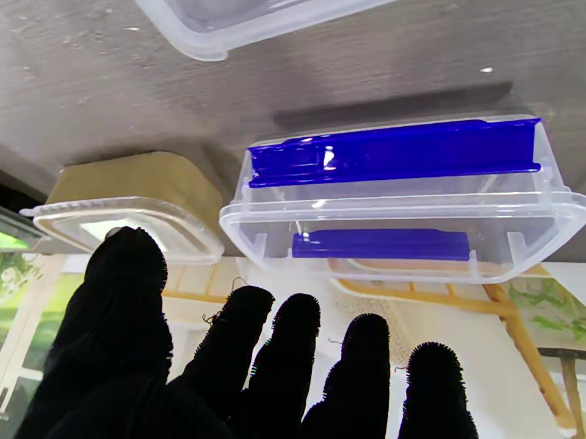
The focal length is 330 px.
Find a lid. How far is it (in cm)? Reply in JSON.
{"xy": [115, 214], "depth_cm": 26.2}
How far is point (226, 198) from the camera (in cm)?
32.6
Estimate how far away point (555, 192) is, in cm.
15.4
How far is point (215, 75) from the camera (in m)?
0.192
